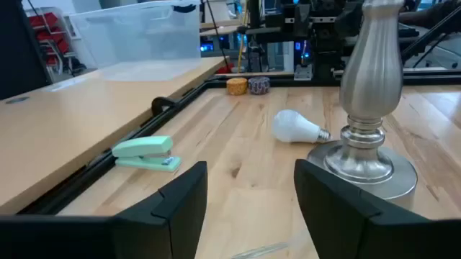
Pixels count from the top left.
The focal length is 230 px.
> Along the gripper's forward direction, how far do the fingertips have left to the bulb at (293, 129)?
Looks like 26.9 cm.
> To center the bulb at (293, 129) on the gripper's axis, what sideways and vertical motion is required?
You'd move 9.0 cm to the right and 7.4 cm down.
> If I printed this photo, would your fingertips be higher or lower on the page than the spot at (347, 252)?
The fingertips are higher in the photo.
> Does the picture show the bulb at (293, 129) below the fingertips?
No.
